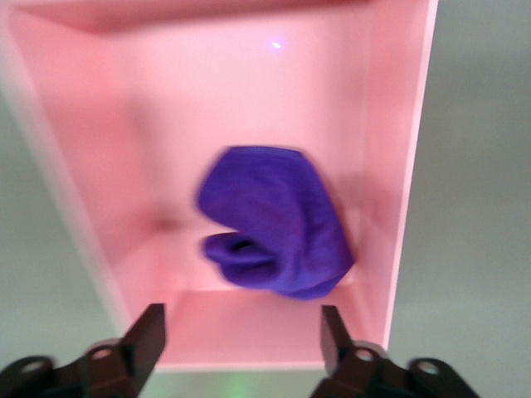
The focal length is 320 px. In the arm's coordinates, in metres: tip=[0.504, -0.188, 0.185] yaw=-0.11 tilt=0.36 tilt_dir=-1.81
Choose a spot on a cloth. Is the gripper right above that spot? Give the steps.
Cloth: pixel (277, 220)
Where the gripper would land: (262, 181)
Offset right in the picture ~ 0.015 m
Offset up in the picture ~ -0.025 m
Picture right, in the arm's axes = (cos(yaw), sin(yaw)) = (cos(-0.11), sin(-0.11)) = (0.994, -0.110)
Picture up, in the arm's axes = (-sin(yaw), cos(yaw)) = (0.110, 0.994)
Move = offset right * picture right + offset up * picture up = 0.015 * (0.994, -0.110) + (-0.025) * (0.110, 0.994) = (0.012, -0.026) m
New position = tip + move = (0.504, -0.188) + (0.012, -0.026) = (0.516, -0.214) m
Length of the move = sqrt(0.012**2 + (-0.026)**2) = 0.029 m
Lined up (within 0.02 m)? 0.029 >= 0.02, so no
